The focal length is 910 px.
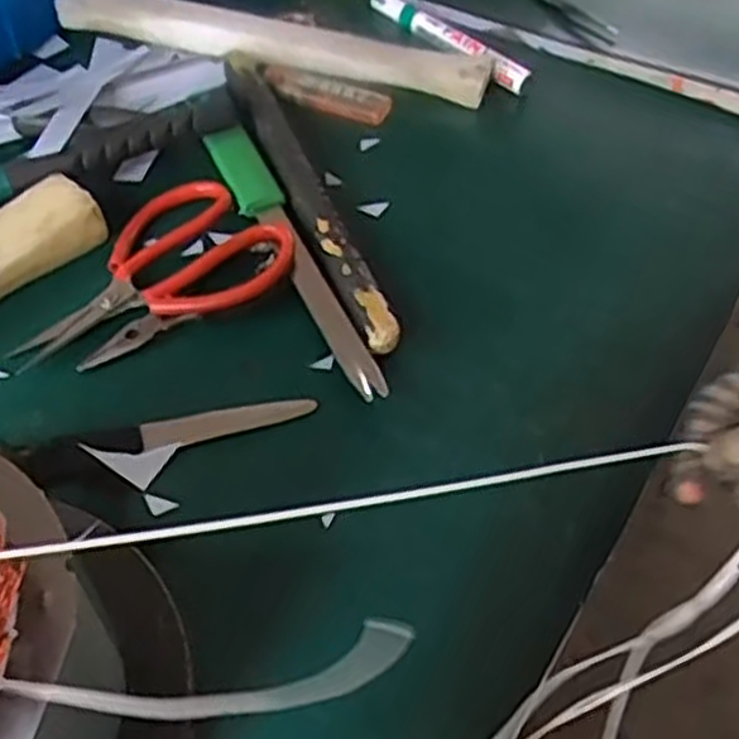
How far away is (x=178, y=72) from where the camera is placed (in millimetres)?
609

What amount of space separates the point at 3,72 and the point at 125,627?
16.80 inches

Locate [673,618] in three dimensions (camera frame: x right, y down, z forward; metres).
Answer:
(0.129, 0.106, 0.386)

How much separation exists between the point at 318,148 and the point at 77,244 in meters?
0.158

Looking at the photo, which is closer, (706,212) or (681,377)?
(681,377)

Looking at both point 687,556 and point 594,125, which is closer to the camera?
point 687,556

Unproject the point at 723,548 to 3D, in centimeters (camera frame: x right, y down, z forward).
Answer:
(15.6, 7.9, 40.4)

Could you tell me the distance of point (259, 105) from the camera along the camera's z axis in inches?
22.44

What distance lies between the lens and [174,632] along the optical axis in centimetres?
36.4

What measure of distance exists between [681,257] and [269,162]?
0.243 m

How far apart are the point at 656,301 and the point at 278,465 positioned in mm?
228

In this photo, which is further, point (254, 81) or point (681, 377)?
point (254, 81)

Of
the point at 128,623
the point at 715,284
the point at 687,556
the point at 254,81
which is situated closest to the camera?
the point at 128,623

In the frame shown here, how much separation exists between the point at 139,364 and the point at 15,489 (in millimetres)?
184

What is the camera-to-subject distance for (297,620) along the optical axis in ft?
1.204

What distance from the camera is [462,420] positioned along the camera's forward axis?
0.443m

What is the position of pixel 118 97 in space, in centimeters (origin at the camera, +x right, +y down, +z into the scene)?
(-16.5, -17.8, 59.7)

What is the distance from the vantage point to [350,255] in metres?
0.484

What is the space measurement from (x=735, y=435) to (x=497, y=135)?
28.5 centimetres

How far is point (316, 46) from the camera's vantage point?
0.597 m

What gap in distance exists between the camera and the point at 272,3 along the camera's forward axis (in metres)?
0.664

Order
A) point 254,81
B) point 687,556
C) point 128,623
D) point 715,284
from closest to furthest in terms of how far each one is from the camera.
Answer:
point 128,623
point 687,556
point 715,284
point 254,81

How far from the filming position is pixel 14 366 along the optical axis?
18.08 inches
